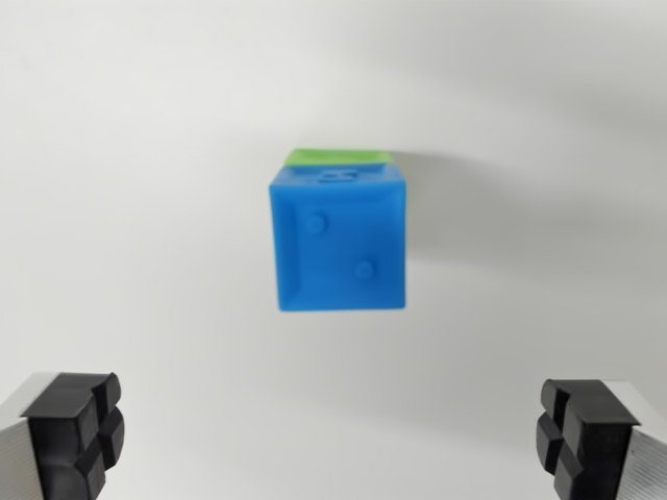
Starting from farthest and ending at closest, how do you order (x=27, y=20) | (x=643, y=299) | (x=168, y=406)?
(x=168, y=406) > (x=643, y=299) > (x=27, y=20)

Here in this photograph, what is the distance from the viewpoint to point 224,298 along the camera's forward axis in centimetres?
32.8

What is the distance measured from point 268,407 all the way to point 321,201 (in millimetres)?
195

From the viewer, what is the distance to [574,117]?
0.293 metres

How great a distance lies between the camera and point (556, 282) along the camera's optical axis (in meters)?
0.322

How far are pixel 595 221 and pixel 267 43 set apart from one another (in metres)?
0.212

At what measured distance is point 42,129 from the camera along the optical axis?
0.300 m

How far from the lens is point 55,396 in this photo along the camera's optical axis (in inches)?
3.77

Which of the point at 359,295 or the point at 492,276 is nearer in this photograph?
the point at 359,295

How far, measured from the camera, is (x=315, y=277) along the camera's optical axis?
0.701ft

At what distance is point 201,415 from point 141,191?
15.2 cm

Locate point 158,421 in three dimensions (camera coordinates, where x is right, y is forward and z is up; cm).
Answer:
(-12.2, 35.4, -11.3)

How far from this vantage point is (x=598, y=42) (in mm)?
282

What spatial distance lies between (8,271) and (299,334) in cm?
18.1

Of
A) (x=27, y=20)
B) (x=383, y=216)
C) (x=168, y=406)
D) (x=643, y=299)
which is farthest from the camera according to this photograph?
(x=168, y=406)

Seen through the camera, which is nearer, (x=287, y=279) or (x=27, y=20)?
(x=287, y=279)

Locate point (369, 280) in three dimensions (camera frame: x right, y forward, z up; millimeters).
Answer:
(11, 214, -12)

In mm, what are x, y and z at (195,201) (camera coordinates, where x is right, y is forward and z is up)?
(-86, 310, 29)

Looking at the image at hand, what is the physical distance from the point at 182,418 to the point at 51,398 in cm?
27.7

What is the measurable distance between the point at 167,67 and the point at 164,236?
0.316 ft

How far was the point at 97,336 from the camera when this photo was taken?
337mm

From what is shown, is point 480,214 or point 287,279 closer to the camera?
point 287,279

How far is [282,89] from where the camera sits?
291 millimetres
